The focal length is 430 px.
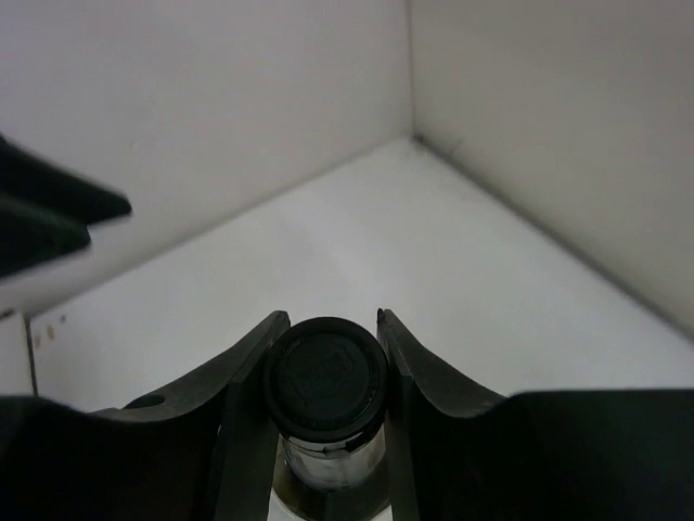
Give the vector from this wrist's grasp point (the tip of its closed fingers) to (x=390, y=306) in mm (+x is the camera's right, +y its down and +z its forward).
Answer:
(60, 37, 411)

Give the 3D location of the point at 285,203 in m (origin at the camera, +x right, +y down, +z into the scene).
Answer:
(-0.105, -0.099, 0.711)

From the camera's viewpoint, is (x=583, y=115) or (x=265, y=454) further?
(x=583, y=115)

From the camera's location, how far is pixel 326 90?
27.11 inches

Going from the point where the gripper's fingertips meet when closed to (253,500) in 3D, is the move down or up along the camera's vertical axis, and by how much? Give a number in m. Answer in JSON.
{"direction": "down", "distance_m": 0.033}

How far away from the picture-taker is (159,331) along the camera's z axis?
581 mm

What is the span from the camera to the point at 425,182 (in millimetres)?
699

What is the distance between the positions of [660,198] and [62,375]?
75.8cm

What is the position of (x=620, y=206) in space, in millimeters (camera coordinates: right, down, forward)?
(329, -69, 514)

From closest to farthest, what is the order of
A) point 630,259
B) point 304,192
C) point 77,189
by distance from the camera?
point 77,189 → point 630,259 → point 304,192

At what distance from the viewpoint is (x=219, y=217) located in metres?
0.73

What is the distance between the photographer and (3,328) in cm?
61.5

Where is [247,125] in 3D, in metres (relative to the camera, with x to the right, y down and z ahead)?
(-0.156, -0.212, 0.655)

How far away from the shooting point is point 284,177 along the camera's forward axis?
75.0 cm

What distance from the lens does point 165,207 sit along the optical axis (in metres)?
0.67

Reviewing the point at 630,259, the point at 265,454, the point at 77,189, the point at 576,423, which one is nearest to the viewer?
the point at 576,423

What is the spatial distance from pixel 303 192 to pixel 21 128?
385mm

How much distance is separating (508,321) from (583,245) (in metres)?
0.18

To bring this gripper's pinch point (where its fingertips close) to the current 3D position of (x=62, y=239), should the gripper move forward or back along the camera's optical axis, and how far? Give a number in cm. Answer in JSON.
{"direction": "forward", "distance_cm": 4.2}

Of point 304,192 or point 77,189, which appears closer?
point 77,189

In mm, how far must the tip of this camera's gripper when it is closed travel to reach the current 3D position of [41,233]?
140

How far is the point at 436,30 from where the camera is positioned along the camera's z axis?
2.091ft

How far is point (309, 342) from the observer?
0.11 meters

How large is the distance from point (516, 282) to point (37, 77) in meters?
0.63

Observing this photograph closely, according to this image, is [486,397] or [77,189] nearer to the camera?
[486,397]

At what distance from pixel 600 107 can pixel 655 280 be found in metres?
0.22

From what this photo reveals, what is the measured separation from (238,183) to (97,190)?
1.542ft
